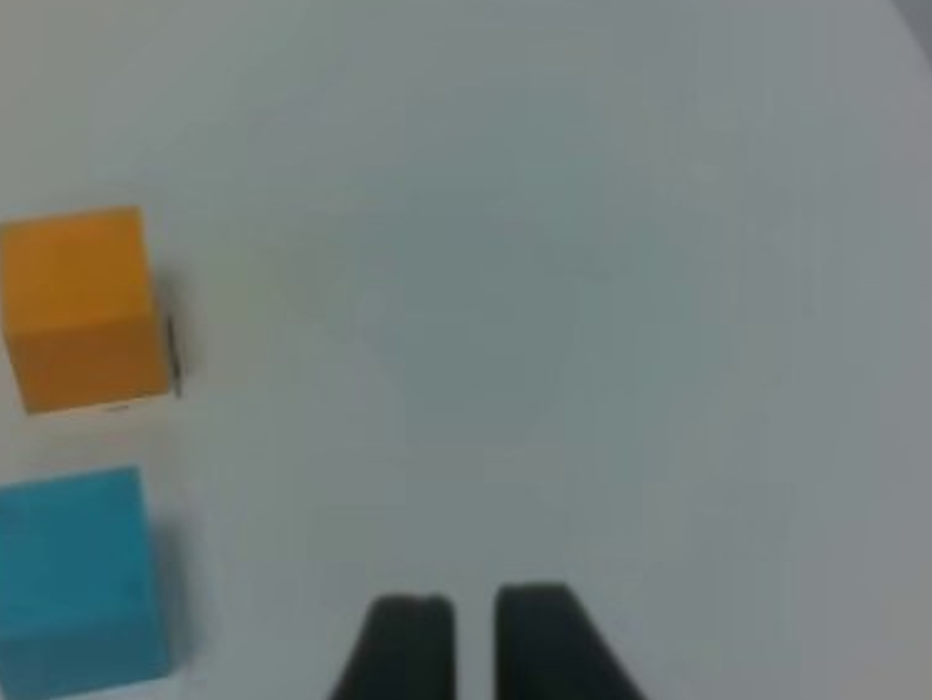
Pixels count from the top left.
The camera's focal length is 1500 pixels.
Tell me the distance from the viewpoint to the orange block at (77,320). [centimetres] Roughly 41.1 cm.
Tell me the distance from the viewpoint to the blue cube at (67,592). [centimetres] Roughly 36.0 cm.
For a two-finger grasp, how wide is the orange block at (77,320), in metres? 0.041 m, roughly.
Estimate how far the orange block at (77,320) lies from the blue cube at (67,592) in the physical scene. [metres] It's about 0.082 m.
